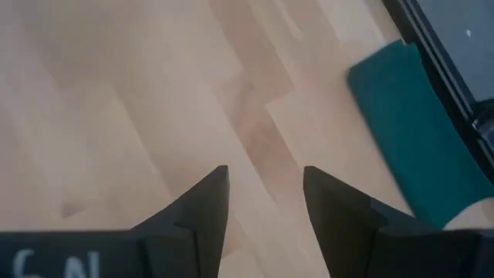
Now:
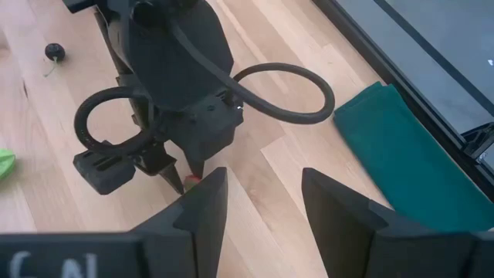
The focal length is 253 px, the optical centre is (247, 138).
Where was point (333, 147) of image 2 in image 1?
[343, 108]
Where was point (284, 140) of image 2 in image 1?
[291, 95]
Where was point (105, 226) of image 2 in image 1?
[76, 185]
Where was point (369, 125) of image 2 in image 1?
[383, 88]
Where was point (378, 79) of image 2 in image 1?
[399, 37]
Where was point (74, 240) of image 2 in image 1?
on the gripper
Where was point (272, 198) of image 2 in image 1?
[274, 160]
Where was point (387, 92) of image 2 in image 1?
[407, 53]
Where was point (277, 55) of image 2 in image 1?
out of view
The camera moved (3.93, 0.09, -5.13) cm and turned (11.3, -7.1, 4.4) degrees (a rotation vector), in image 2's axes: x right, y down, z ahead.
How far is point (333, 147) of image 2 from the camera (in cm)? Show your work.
Match in image 1: (343, 108)
Lens distortion: small
With the camera's turn undone = (343, 108) rotated by (-11.3, 7.1, -4.4) degrees = (379, 149)
Shift in x = 379 - 333 = 46 px
Pixels from centre = 379 - 247 = 132 px
Depth = (focal length · move right - pixels from centre · move ahead) / shift = (253 · 3.93 - 132 · (-5.13)) / 46 = (994.29 - (-677.16)) / 46 = 1671.45 / 46 = 36.3 cm
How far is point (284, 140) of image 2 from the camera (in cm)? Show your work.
Match in image 1: (291, 95)
Lens distortion: small
With the camera's turn undone = (291, 95) rotated by (-11.3, 7.1, -4.4) degrees = (322, 140)
Shift in x = 322 - 284 = 38 px
Pixels from centre = 322 - 247 = 75 px
Depth = (focal length · move right - pixels from centre · move ahead) / shift = (253 · 3.93 - 75 · (-5.13)) / 38 = (994.29 - (-384.75)) / 38 = 1379.04 / 38 = 36.3 cm
